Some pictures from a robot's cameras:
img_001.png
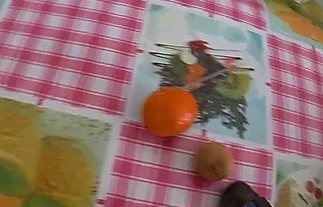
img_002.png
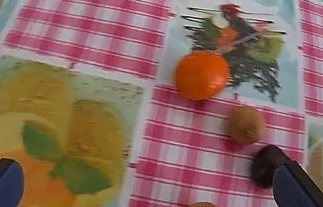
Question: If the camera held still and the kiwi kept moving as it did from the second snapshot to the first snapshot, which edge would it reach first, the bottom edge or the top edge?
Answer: The bottom edge.

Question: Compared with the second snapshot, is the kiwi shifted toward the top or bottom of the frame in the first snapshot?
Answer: Bottom.

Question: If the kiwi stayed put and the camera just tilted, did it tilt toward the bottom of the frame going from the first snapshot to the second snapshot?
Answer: Yes.

